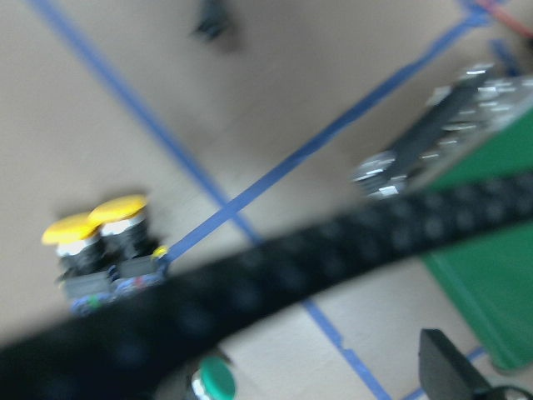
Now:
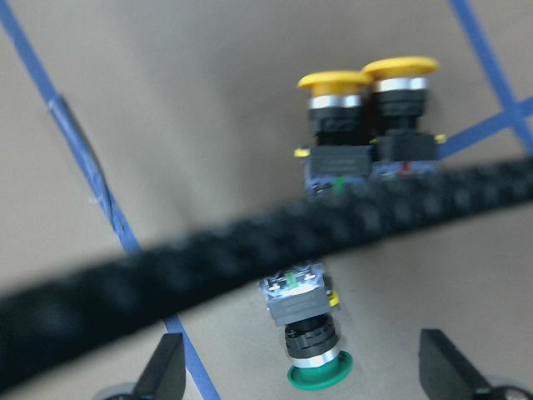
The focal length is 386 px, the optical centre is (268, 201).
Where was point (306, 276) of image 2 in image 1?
hidden
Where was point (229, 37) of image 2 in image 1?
out of view
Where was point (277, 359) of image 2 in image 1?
out of view
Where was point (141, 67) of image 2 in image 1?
out of view
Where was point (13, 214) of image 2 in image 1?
out of view
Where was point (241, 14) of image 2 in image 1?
out of view
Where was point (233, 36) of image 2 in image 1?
out of view
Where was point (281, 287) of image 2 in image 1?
hidden
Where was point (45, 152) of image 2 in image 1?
out of view
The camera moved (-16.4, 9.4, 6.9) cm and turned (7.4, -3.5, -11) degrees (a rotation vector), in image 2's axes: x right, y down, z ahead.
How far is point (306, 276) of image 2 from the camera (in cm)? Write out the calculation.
In image 1: hidden, so can't triangulate
Depth by eye ≈ 21.0 cm
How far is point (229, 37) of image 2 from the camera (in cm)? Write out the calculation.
In image 1: out of view, so can't triangulate
Depth by eye ≈ 23.1 cm
